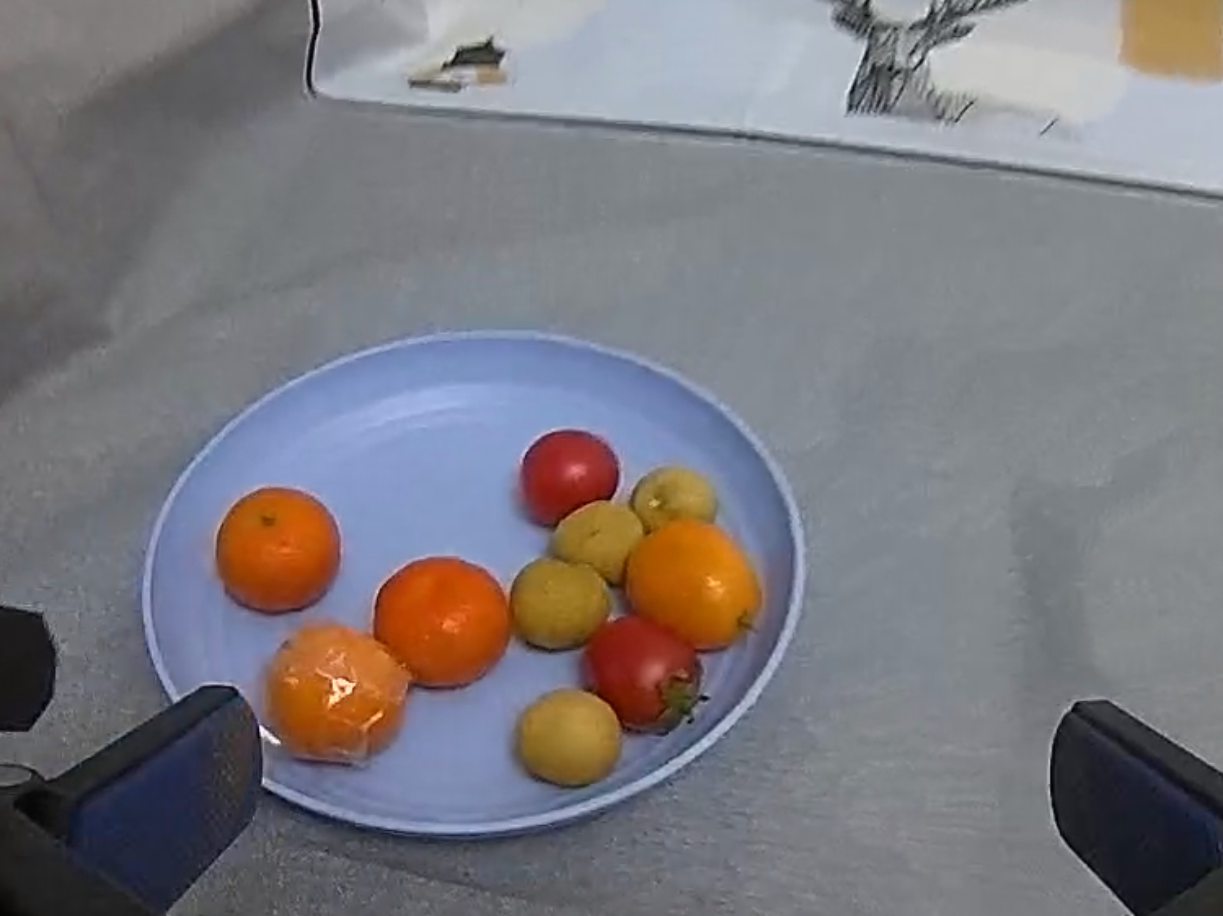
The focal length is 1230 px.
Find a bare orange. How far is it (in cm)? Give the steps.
Pixel: (437, 615)
Endpoints: (401, 567), (490, 667)
Apparent size = √((490 − 401)² + (667 − 567)²) = 134 px
Real size ≈ 3.8 cm
Depth = focal length × real size ÷ apparent size = 1230 × 3.8 ÷ 134 = 34.9 cm
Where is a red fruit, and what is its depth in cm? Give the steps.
Pixel: (573, 466)
Endpoints: (522, 493), (610, 450)
Apparent size = √((610 − 522)² + (493 − 450)²) = 98 px
Real size ≈ 3.1 cm
Depth = focal length × real size ÷ apparent size = 1230 × 3.1 ÷ 98 = 38.9 cm
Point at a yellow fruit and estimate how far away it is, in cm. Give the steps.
Pixel: (565, 739)
Endpoints: (517, 738), (620, 738)
Apparent size = 620 − 517 = 103 px
Real size ≈ 2.7 cm
Depth = focal length × real size ÷ apparent size = 1230 × 2.7 ÷ 103 = 32.2 cm
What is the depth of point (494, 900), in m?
0.290
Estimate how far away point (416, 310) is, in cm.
47.9
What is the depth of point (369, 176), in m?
0.560
